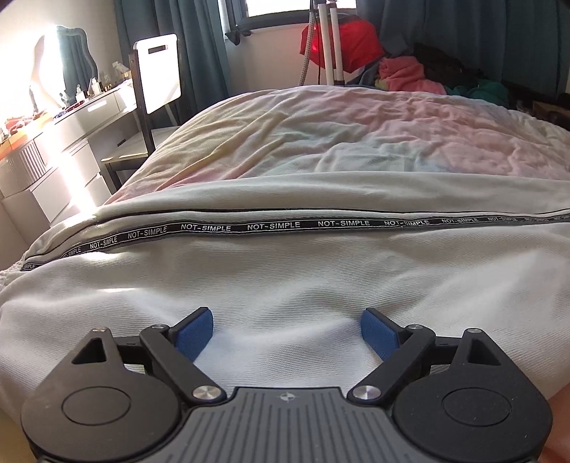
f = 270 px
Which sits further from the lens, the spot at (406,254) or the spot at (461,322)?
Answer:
the spot at (406,254)
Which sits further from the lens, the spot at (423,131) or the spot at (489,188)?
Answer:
the spot at (423,131)
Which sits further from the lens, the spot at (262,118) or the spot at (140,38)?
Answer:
the spot at (140,38)
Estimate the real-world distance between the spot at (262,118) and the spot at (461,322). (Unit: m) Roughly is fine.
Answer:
about 0.39 m
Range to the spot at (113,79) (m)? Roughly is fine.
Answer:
about 1.22 m
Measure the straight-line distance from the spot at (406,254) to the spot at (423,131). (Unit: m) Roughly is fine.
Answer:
about 0.31 m
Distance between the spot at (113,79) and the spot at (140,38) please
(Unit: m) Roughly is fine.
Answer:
about 0.45 m
